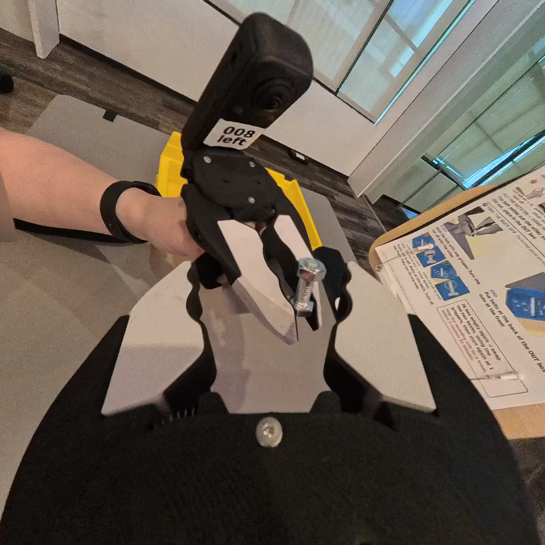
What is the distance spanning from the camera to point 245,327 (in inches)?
15.08

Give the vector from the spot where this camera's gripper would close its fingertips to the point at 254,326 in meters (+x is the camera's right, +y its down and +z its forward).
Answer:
(-0.029, 0.099, 0.247)

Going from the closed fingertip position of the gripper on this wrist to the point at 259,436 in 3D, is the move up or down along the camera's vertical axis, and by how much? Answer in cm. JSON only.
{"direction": "down", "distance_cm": 4.3}

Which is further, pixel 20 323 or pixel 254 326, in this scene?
pixel 254 326

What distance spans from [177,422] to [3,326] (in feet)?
1.068

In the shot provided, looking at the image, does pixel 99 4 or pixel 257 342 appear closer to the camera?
pixel 257 342

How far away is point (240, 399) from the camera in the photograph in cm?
31.7

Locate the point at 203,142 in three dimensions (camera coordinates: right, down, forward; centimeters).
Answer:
(-5.0, -9.4, 16.5)

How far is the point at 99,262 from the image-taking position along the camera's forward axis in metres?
0.326

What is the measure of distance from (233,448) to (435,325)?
40.4cm

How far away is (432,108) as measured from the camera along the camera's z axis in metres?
2.570

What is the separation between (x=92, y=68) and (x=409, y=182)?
4.197 metres

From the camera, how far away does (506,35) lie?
6.849 ft

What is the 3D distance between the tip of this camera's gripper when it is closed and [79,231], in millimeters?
332

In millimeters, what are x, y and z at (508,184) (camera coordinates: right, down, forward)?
(371, -138, 359)

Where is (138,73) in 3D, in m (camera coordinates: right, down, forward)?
(-1.228, -1.834, 2.103)

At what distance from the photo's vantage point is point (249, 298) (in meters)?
0.142

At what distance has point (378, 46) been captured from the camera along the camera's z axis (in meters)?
2.332

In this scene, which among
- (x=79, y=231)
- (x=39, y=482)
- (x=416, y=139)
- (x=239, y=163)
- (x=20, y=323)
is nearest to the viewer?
(x=39, y=482)

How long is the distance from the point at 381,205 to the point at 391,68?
1.695 metres

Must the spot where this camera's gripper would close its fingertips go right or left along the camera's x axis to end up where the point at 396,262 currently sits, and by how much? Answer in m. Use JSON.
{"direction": "right", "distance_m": 0.230}

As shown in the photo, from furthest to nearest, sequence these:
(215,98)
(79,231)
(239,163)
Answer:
1. (79,231)
2. (239,163)
3. (215,98)

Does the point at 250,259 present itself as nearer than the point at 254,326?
Yes

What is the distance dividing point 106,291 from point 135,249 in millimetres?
83

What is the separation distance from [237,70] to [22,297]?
0.333 m

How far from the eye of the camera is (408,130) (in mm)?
2773

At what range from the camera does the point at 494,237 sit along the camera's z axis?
0.347 m
